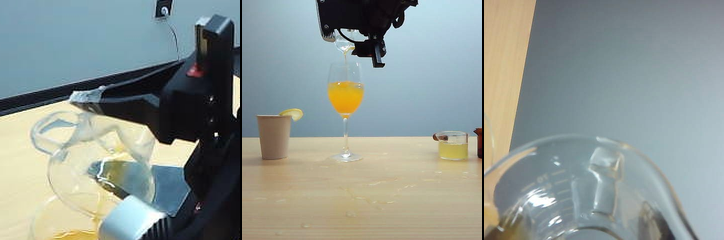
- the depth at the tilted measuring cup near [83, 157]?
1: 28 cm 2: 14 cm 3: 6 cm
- 1
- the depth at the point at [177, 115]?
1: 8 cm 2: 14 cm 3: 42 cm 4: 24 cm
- 4
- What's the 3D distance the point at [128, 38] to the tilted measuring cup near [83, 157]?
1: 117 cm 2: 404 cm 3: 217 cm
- 3
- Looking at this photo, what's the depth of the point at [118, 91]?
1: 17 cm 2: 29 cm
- 2
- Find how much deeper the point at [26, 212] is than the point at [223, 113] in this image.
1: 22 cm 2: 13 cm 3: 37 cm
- 3
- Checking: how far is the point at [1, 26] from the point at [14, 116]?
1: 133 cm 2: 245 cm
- 1
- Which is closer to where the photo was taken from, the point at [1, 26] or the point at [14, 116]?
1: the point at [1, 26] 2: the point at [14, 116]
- 2
